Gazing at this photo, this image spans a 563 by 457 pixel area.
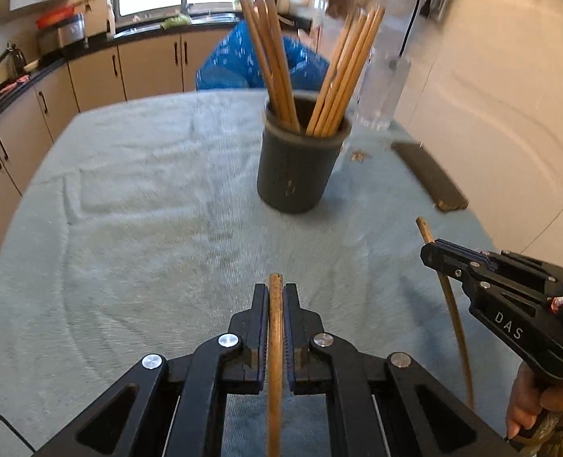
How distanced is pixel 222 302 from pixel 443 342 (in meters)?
0.214

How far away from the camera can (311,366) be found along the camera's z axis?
0.223 feet

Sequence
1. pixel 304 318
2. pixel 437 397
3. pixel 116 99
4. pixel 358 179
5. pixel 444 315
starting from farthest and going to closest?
pixel 116 99 → pixel 358 179 → pixel 444 315 → pixel 304 318 → pixel 437 397

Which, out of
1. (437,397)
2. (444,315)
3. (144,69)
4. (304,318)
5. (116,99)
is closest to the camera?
(437,397)

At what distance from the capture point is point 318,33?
0.956 meters

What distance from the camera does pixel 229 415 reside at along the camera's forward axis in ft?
0.449

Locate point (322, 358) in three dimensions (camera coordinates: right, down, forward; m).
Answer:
(0.013, 0.041, 0.071)

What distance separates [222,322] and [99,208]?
0.193 meters

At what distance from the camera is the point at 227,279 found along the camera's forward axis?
20.5 cm

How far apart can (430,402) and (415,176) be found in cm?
37.0

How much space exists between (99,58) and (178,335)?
1531 mm

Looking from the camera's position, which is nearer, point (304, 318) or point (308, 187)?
point (304, 318)

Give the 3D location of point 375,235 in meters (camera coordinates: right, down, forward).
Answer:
(0.103, 0.008, 0.260)

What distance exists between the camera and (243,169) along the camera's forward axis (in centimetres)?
29.5

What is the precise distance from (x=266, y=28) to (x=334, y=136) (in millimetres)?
115

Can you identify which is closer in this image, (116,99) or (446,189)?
(446,189)

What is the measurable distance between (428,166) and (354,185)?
17.4 centimetres

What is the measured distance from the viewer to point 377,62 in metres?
0.345

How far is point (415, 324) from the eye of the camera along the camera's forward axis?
199 mm

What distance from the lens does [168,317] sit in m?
0.175

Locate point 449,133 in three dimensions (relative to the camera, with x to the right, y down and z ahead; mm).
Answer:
(392, -218, 449)

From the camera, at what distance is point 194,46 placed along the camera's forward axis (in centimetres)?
99.6

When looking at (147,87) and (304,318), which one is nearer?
(304,318)
